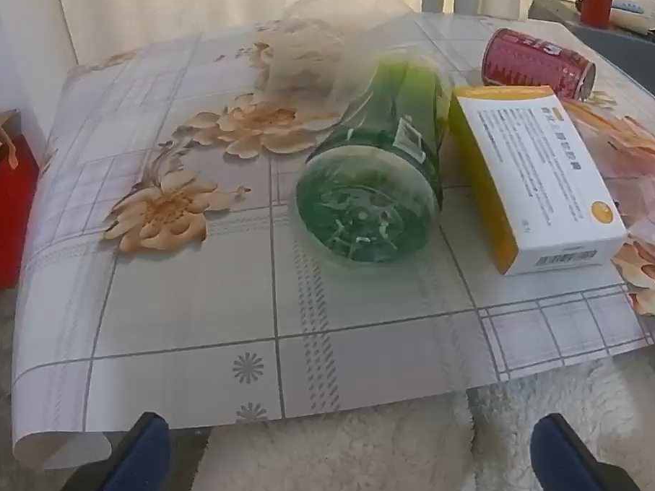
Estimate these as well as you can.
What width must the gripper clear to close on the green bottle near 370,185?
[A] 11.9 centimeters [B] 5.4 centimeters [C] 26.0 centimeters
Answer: B
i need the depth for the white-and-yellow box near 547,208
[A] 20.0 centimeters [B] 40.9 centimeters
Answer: A
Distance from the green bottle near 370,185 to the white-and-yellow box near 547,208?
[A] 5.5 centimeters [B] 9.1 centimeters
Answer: B
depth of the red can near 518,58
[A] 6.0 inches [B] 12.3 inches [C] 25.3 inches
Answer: B
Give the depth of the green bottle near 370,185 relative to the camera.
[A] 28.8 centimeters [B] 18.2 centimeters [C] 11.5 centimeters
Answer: B
